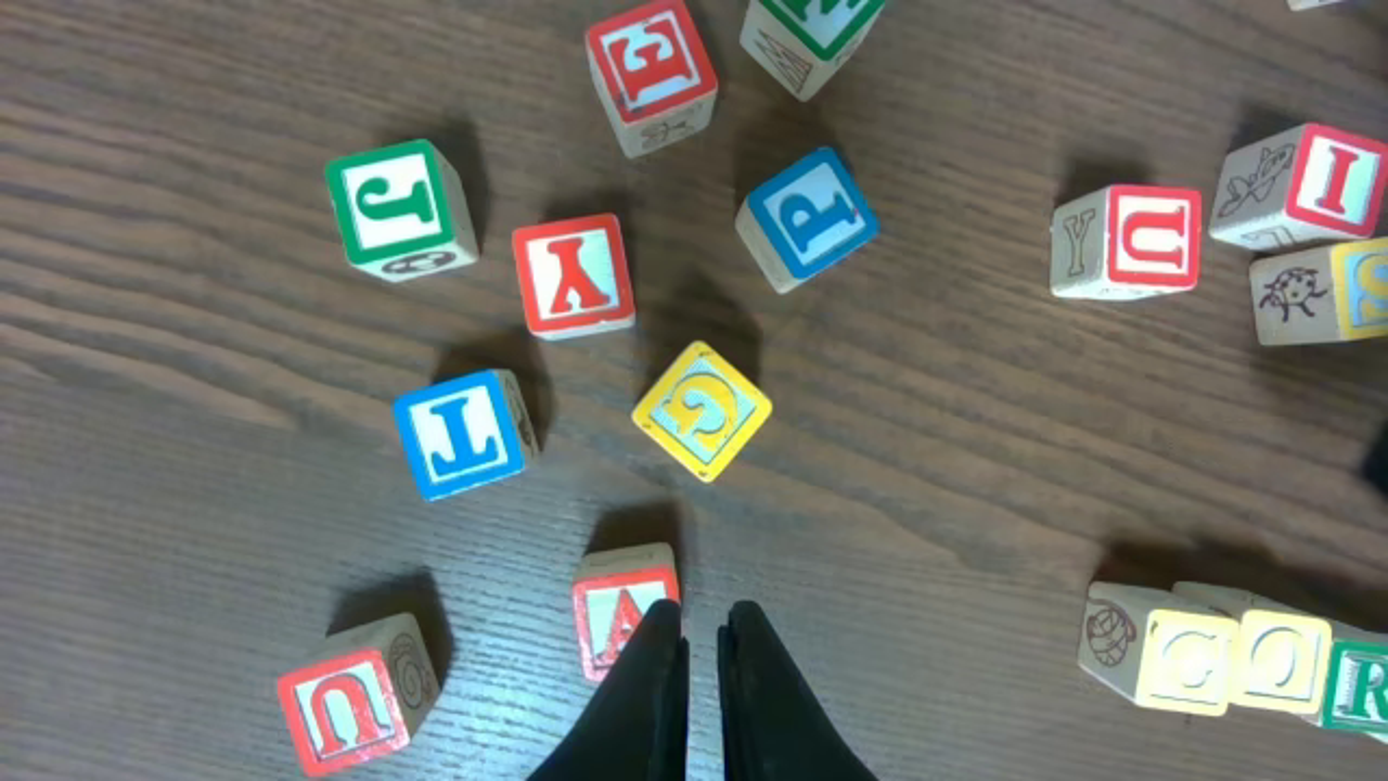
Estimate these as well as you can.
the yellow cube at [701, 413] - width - 3cm.
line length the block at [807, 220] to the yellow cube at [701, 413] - 6cm.
